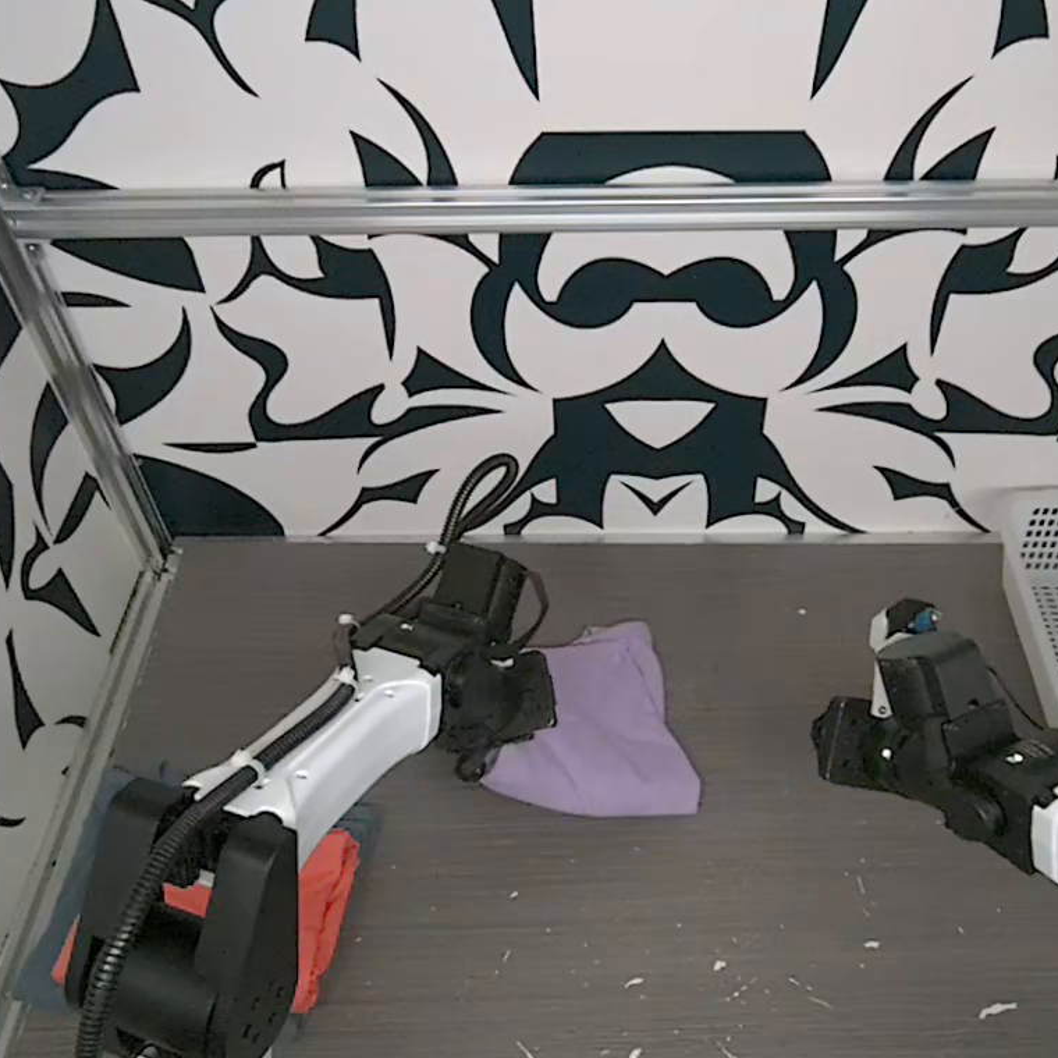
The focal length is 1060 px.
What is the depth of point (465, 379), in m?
1.120
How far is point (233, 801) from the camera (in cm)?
51.3
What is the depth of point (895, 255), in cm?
101.6
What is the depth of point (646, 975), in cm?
90.6
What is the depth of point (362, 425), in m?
1.143
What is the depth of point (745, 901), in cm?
95.5
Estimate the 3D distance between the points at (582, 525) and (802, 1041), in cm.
64.6
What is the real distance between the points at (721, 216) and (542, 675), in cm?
46.3
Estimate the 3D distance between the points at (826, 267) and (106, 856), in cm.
83.3
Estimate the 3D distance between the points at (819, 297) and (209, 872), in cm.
82.2
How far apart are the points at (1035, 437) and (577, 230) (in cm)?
55.9
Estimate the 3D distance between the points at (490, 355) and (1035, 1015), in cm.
81.1
